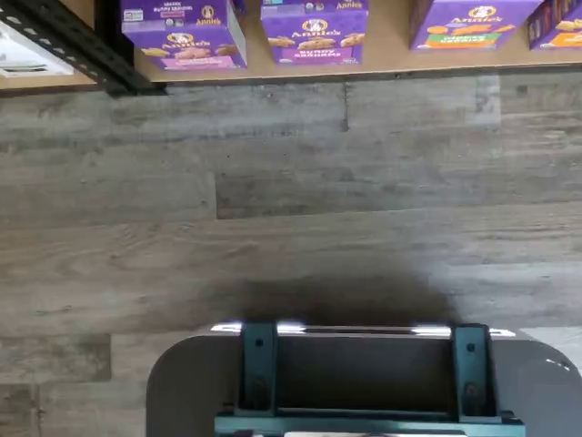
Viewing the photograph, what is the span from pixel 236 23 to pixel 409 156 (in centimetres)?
36.6

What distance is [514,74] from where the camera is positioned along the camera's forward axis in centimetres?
95.1

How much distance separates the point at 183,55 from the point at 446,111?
0.452 metres

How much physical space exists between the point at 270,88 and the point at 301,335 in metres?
0.505

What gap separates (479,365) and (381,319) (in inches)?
14.14

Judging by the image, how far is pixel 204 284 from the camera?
3.194 feet

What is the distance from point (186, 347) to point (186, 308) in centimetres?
33.5

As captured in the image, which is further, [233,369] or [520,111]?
[520,111]

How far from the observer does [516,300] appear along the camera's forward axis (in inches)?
36.94

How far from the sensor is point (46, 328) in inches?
38.93

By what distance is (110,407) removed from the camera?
978mm

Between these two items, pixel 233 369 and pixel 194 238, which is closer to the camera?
pixel 233 369

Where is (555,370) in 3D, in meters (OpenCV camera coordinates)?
(0.290, 0.161, 0.624)

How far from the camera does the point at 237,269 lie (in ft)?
3.181

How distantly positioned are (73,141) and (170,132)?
178 millimetres

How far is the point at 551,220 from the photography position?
3.077 ft

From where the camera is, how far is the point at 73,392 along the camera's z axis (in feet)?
3.223

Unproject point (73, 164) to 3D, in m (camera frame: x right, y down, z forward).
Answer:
(-0.407, -0.116, 0.995)

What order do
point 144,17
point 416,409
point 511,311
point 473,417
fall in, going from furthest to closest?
point 511,311, point 144,17, point 416,409, point 473,417

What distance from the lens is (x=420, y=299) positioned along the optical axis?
3.109ft

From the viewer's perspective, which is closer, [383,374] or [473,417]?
[473,417]

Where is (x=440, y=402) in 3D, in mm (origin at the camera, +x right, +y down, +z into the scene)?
(160, 197, 623)

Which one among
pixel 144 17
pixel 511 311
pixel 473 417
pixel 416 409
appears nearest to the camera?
pixel 473 417
